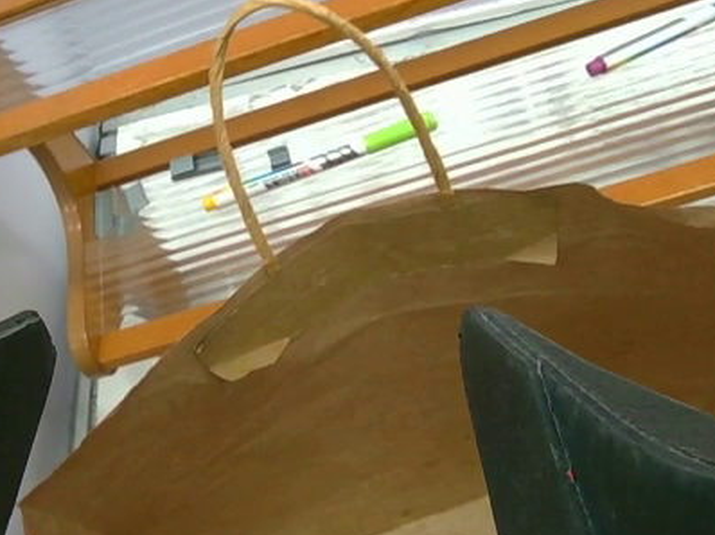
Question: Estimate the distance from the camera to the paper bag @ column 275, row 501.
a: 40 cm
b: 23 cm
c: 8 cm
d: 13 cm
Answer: a: 40 cm

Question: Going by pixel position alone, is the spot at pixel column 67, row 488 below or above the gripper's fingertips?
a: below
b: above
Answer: a: below

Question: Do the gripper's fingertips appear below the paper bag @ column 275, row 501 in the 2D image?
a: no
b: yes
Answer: a: no

